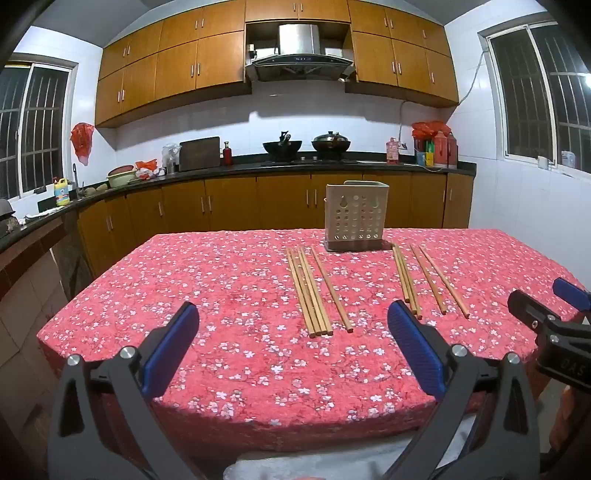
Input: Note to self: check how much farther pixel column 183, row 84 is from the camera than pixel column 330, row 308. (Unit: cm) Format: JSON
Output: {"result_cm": 107}
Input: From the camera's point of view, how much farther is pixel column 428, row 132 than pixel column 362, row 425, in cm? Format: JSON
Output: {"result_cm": 158}
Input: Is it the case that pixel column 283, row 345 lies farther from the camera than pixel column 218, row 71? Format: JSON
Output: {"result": false}
